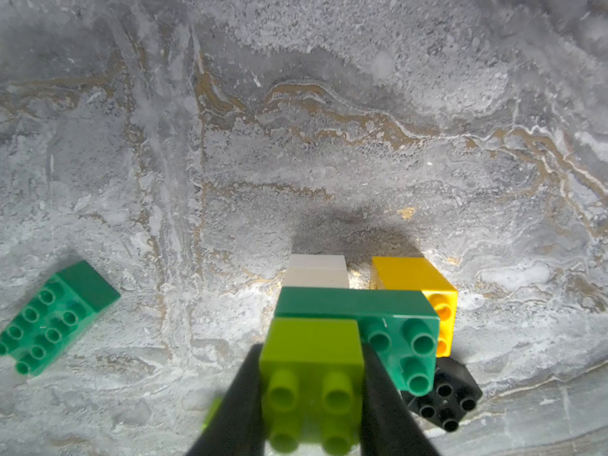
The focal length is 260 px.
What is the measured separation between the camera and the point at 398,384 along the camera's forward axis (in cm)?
9.3

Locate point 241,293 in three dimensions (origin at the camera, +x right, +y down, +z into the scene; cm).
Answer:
(-3.6, 3.5, 15.1)

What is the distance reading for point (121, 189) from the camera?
0.140m

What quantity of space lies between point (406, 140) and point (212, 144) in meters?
0.095

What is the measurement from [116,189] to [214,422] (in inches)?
4.95

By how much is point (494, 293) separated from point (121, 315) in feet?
0.710

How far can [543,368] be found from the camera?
14.6 centimetres

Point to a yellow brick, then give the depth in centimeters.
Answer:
(408, 276), 11.8 centimeters

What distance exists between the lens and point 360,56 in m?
0.112

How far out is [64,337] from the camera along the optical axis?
0.150 metres

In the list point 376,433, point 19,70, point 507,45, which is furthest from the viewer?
point 19,70

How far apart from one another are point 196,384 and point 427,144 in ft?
0.627

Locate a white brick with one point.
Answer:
[317,272]

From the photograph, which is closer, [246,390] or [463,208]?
[246,390]

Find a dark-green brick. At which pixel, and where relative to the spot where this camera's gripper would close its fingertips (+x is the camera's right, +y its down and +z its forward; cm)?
(392,315), offset (2.6, -1.8, -0.9)

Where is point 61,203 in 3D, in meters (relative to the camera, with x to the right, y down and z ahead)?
(-0.133, -0.013, 0.146)

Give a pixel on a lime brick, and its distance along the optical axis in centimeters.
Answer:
[312,355], 7.5 centimeters

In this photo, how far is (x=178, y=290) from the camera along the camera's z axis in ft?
0.504

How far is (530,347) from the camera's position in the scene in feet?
0.470

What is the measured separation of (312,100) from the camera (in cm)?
11.9

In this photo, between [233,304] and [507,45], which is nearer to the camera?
[507,45]
